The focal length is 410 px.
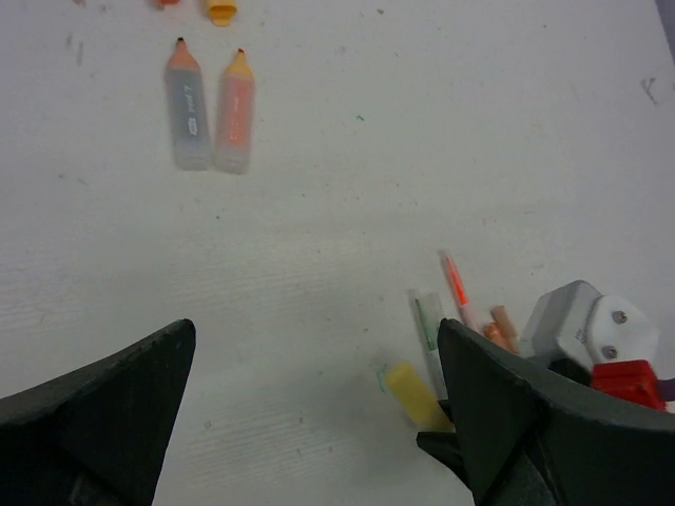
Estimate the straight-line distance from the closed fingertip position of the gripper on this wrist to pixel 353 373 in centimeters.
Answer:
18.7

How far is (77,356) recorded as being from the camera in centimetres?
25.1

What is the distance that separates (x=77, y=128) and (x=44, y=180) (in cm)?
4.2

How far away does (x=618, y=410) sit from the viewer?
0.228 feet

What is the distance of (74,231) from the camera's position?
0.863 feet

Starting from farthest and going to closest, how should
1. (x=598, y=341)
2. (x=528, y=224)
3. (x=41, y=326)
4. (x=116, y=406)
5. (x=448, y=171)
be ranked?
(x=528, y=224), (x=448, y=171), (x=41, y=326), (x=598, y=341), (x=116, y=406)

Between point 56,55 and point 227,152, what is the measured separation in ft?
0.420

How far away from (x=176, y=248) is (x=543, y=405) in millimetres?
263

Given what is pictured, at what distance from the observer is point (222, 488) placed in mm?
270

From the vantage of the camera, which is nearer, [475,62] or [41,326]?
[41,326]

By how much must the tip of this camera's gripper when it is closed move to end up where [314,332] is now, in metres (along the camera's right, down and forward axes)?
(-0.014, 0.034, 0.168)

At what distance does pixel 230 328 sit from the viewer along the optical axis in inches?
11.46

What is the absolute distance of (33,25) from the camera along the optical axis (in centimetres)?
27.6

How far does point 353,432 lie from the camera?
31.3cm

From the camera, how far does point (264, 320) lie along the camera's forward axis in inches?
11.88

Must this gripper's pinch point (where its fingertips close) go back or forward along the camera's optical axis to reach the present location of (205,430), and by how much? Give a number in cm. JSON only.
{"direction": "forward", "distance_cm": 12.4}

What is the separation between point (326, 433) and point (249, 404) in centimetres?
6.3

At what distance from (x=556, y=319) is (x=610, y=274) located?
37.2 cm

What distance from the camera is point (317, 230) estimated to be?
13.10 inches

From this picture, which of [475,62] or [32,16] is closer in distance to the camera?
[32,16]

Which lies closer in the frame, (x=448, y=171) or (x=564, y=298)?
(x=564, y=298)

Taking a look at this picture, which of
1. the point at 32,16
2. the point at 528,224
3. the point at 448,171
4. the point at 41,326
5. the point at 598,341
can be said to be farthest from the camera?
the point at 528,224

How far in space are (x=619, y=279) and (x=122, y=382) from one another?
536mm

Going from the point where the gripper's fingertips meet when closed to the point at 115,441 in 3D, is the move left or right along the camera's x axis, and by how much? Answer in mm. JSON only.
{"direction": "left", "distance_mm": 44}

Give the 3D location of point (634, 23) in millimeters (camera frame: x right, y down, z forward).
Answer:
(433, -347, 608)

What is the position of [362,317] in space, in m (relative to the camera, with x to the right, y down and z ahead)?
(0.015, 0.050, 0.334)

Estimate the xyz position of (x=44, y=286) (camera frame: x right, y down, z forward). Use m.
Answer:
(-0.185, 0.018, 0.251)
